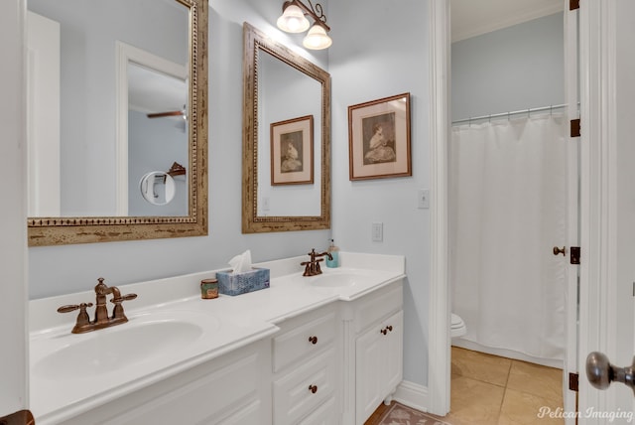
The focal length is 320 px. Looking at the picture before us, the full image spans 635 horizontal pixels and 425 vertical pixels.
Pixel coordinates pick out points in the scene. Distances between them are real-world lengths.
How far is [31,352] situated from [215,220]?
2.61 ft

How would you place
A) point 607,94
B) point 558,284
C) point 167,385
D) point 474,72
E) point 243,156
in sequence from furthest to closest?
point 474,72 → point 558,284 → point 243,156 → point 607,94 → point 167,385

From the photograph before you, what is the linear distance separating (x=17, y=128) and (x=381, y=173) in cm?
182

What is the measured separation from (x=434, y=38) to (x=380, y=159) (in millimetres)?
725

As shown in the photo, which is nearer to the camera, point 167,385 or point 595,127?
point 167,385

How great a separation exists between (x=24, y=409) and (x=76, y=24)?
1.24m

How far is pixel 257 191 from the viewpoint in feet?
5.59

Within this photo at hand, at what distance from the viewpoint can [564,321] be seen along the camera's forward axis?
7.46ft

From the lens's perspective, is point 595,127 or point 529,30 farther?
point 529,30

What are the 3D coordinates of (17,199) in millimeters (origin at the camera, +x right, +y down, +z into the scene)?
(-302, -13, 323)

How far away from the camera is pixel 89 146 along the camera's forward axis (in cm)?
111

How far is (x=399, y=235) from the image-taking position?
6.36 ft

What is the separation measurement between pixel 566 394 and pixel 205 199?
1913 mm

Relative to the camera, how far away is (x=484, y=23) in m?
2.77

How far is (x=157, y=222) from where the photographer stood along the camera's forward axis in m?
1.27

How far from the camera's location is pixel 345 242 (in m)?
2.17

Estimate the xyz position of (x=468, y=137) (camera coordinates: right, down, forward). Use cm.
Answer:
(127, -63, 270)

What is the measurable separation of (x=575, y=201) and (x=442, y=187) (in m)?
0.59

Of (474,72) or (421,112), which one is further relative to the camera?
(474,72)

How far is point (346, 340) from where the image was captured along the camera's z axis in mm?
1400

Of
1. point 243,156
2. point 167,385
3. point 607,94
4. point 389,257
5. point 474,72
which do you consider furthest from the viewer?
point 474,72

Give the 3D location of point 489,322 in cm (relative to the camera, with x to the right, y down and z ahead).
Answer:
(138, 88, 258)

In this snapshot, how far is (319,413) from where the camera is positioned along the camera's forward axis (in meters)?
1.27
